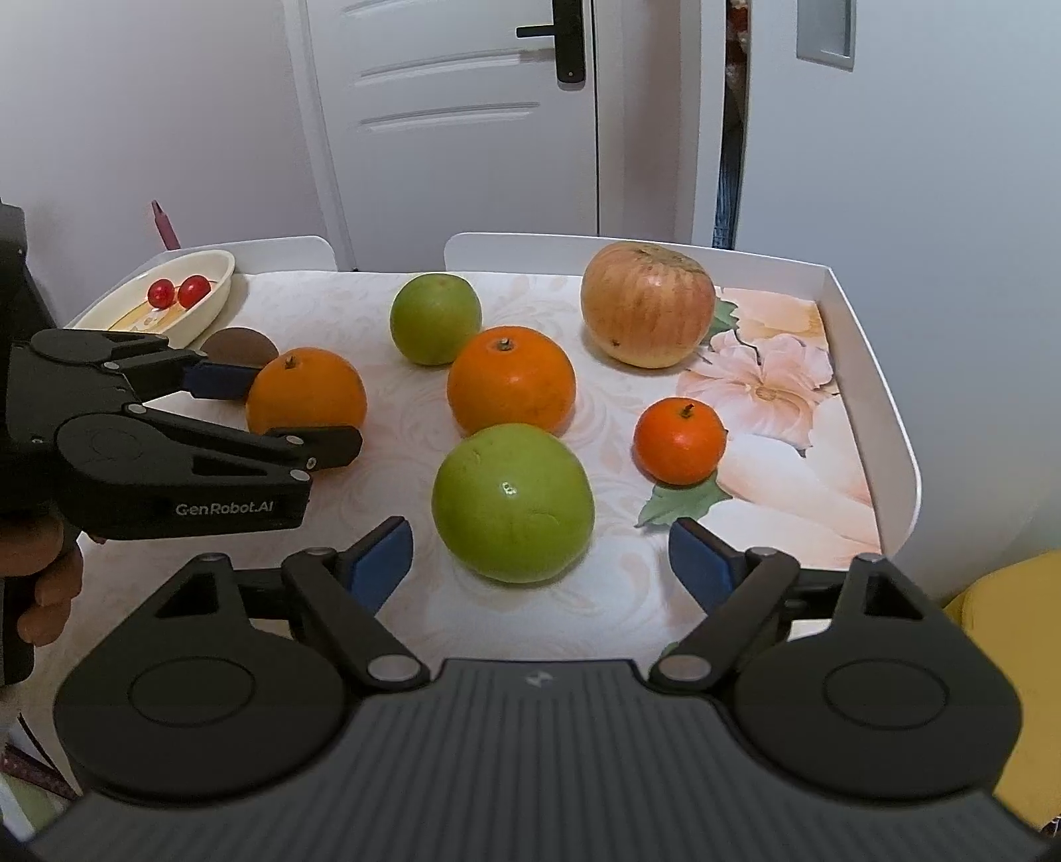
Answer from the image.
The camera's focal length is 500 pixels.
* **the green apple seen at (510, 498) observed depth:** 5.9 inches
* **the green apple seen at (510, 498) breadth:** 2.1 inches
